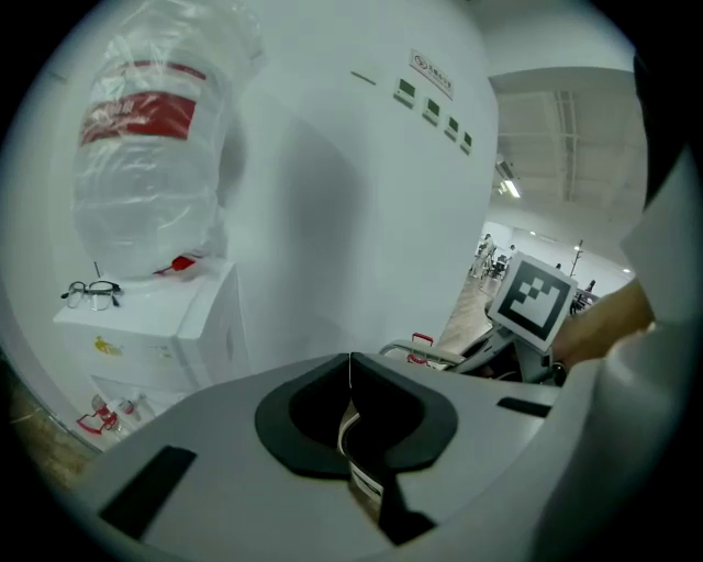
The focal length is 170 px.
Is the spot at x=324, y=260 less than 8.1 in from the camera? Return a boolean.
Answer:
False
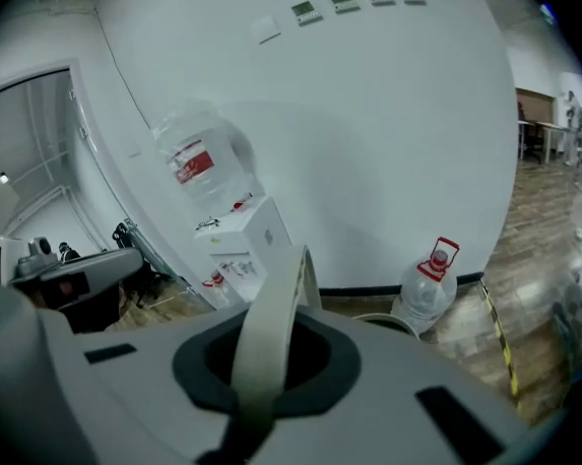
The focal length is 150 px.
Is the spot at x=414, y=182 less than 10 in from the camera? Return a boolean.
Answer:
False
